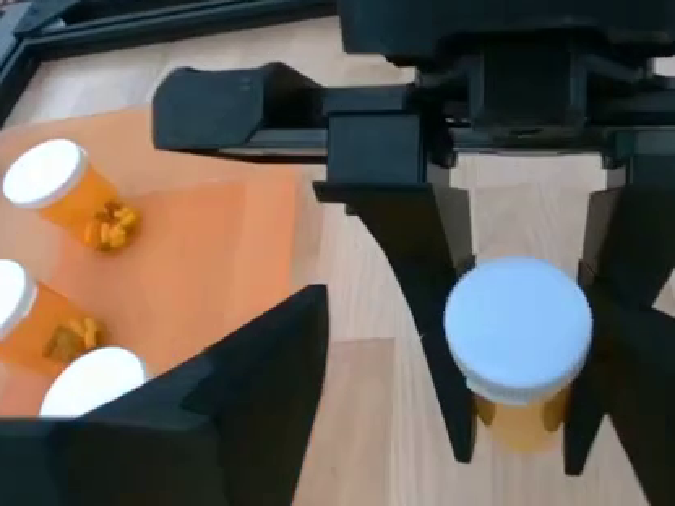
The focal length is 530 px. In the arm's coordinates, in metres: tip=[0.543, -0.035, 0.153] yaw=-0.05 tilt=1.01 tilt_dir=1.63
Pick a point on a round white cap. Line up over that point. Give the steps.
Round white cap: pixel (520, 320)
Spot straight below the gripper: (458, 310)
Offset right in the picture ≈ 0.011 m
Offset up in the picture ≈ -0.009 m
Picture right, in the arm's axes = (cos(yaw), sin(yaw)) = (cos(-0.05), sin(-0.05)) = (0.999, -0.050)
Picture up, in the arm's axes = (-sin(yaw), cos(yaw)) = (0.050, 0.999)
Move = offset right * picture right + offset up * picture up = 0.011 * (0.999, -0.050) + (-0.009) * (0.050, 0.999) = (0.011, -0.010) m
Goal = tip + move = (0.543, -0.035) + (0.011, -0.010) = (0.554, -0.045) m
Distance to move = sqrt(0.011^2 + (-0.010)^2) = 0.015 m
Already lined up (within 0.02 m)? 0.015 < 0.02, so yes
